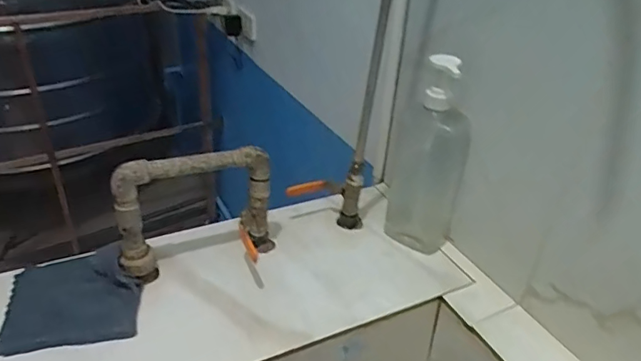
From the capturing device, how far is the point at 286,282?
65.4cm

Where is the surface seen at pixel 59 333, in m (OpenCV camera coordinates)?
(-0.291, 0.171, 0.545)

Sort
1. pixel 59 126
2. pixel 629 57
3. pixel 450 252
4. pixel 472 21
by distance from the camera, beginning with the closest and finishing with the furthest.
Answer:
pixel 629 57 < pixel 472 21 < pixel 450 252 < pixel 59 126

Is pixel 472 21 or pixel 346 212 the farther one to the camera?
pixel 346 212

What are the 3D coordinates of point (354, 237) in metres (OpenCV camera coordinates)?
(0.052, 0.086, 0.746)

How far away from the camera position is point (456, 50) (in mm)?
652

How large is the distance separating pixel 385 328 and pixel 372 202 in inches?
10.24

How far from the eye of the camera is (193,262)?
2.191ft

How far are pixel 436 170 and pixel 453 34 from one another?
0.621ft

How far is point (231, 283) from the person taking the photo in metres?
0.64

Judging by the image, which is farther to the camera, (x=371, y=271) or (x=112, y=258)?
(x=371, y=271)

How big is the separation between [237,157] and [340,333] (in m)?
0.25

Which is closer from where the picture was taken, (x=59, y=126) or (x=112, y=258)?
(x=112, y=258)

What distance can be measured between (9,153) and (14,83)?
24.0 centimetres

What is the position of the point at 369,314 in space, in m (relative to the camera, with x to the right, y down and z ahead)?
(0.062, 0.169, 0.614)

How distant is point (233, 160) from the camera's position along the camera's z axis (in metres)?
0.61

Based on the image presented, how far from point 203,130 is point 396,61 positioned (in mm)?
1122

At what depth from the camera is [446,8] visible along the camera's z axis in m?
0.67

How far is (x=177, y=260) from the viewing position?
26.59 inches

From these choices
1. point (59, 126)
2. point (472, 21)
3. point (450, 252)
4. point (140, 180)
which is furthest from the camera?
point (59, 126)

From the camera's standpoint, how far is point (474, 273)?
2.263 feet

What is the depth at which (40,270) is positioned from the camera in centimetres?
61.9

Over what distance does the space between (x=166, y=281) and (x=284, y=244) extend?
173 mm
